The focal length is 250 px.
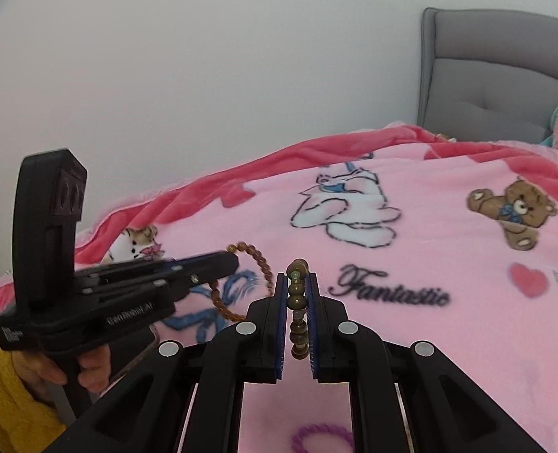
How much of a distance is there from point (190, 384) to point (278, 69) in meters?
0.81

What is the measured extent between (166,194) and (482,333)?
26.40 inches

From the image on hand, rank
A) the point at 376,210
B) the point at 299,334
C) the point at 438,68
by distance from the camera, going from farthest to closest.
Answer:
the point at 438,68
the point at 376,210
the point at 299,334

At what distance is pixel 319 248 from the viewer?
371 millimetres

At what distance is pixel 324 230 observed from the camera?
39.3 centimetres

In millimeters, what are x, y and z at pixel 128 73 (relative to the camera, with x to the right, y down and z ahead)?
(-435, -425, 510)

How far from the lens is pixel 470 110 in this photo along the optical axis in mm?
646

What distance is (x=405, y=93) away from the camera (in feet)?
2.80

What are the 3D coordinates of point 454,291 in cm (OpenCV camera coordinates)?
(22.9, 8.8, 26.0)

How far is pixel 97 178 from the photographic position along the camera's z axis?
619 millimetres

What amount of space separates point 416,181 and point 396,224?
0.539 feet

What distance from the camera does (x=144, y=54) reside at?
0.50 metres

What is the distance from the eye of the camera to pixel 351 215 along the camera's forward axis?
0.41 meters

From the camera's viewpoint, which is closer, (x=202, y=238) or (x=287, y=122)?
(x=202, y=238)

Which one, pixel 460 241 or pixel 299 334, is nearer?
pixel 299 334

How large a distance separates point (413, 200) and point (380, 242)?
13.6 cm

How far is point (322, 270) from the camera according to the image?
34.4 cm

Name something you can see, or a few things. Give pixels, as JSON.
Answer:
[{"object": "olive bracelet", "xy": [297, 309]}, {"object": "purple bracelet", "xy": [322, 448]}]
